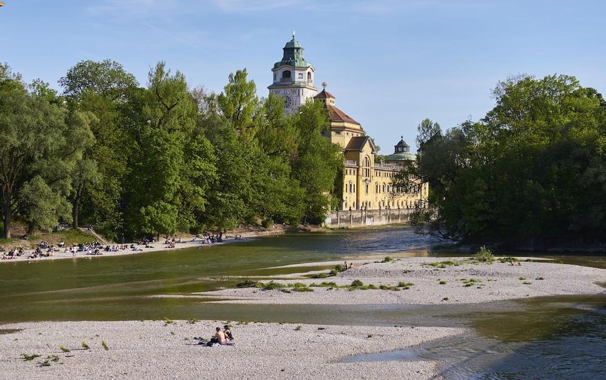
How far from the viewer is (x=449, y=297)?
133 ft

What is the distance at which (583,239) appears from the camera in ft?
235

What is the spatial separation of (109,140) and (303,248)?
80.8 ft

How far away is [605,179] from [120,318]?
47964mm

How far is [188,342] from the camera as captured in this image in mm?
29141

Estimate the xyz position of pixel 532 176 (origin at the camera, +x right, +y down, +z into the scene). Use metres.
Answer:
(23.56, -1.35, 73.25)

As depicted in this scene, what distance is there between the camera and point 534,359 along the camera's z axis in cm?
2686

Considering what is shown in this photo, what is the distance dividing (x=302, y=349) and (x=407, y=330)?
592cm

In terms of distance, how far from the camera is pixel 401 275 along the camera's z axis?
50188 millimetres

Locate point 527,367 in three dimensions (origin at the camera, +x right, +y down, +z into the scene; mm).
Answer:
(8095, 6413, 25734)

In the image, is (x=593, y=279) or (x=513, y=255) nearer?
(x=593, y=279)

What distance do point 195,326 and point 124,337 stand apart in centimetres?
340

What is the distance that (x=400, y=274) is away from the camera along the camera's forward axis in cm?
5072

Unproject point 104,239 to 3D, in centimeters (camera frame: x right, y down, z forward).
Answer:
(-2142, 535, 7712)

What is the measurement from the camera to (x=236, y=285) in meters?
46.6

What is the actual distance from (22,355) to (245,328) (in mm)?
9256

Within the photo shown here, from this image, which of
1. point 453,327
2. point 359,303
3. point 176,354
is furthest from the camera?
point 359,303

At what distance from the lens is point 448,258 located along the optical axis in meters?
63.1

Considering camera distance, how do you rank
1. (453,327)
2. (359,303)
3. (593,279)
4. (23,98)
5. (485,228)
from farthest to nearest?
1. (485,228)
2. (23,98)
3. (593,279)
4. (359,303)
5. (453,327)

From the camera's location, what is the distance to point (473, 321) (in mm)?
33812

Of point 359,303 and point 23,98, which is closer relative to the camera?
point 359,303

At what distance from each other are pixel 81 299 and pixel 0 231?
3457 centimetres
